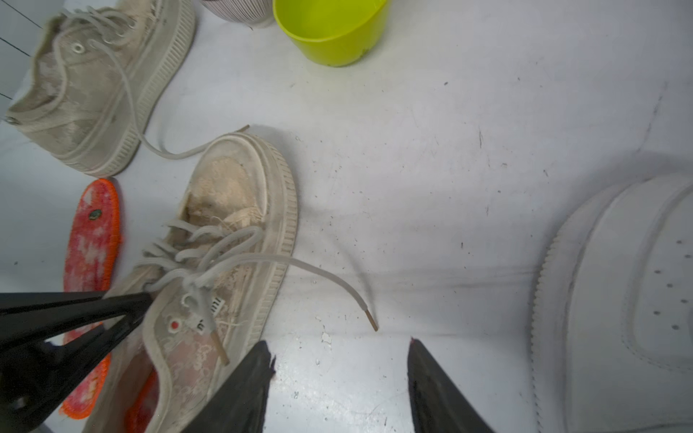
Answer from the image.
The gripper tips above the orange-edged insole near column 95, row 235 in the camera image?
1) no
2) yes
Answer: 1) no
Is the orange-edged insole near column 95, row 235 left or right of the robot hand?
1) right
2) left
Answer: 2) left
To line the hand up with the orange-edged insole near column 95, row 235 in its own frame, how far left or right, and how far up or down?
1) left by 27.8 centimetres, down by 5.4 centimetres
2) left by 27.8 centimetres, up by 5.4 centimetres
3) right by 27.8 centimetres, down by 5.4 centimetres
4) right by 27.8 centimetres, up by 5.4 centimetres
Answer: 1) left by 27.8 centimetres, down by 5.4 centimetres
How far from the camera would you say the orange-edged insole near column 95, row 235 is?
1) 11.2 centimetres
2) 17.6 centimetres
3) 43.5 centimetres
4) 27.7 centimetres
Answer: 4) 27.7 centimetres
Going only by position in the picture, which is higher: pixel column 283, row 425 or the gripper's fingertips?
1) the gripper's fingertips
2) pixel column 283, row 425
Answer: 1) the gripper's fingertips
